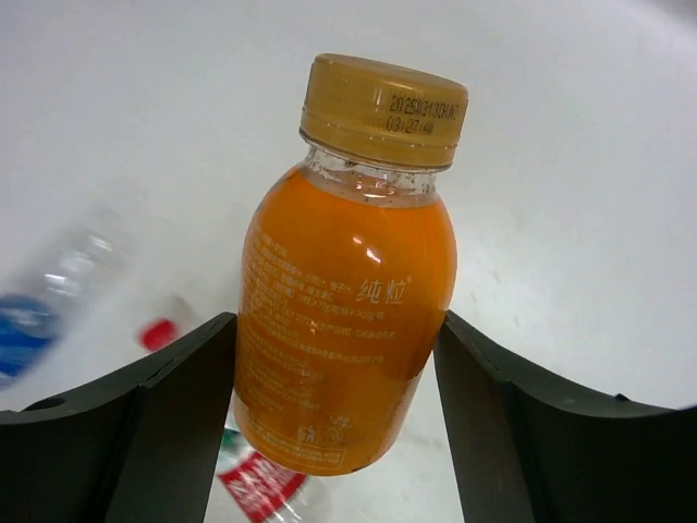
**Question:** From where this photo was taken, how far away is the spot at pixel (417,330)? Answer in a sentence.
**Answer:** It's 111 mm away.

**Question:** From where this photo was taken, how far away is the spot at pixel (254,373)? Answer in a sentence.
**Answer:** That's 121 mm.

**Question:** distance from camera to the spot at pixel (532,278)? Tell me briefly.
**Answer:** Maybe 421 mm.

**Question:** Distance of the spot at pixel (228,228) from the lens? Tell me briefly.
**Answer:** Roughly 449 mm from the viewpoint.

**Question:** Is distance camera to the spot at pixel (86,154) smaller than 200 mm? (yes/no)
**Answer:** no

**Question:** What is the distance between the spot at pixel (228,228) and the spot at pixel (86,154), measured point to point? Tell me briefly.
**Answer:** Straight line: 185 mm.

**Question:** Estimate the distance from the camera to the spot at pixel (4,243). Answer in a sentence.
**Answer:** It's roughly 466 mm from the lens.

